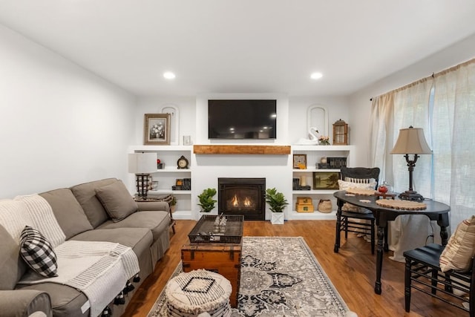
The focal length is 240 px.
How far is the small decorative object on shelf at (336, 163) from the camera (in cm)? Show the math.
Edge pixels: (326, 162), (346, 162)
Actual size ≈ 40.2 cm
Size in pixels = 346 - 326 = 20 px
Depth = focal length × actual size / size in pixels = 240 × 40.2 / 20 = 482.4 cm
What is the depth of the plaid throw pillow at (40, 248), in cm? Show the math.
Edge pixels: (21, 230), (57, 275)
Actual size ≈ 36.4 cm
Size in pixels = √((57 - 21)² + (275 - 230)²) = 58 px
Depth = focal length × actual size / size in pixels = 240 × 36.4 / 58 = 150.6 cm
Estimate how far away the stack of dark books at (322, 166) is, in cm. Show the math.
Edge pixels: (315, 166), (328, 166)
Actual size ≈ 26.3 cm
Size in pixels = 328 - 315 = 13 px
Depth = focal length × actual size / size in pixels = 240 × 26.3 / 13 = 485.5 cm
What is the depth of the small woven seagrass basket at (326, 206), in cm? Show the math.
Edge pixels: (317, 206), (332, 206)
Actual size ≈ 29.2 cm
Size in pixels = 332 - 317 = 15 px
Depth = focal length × actual size / size in pixels = 240 × 29.2 / 15 = 467.2 cm
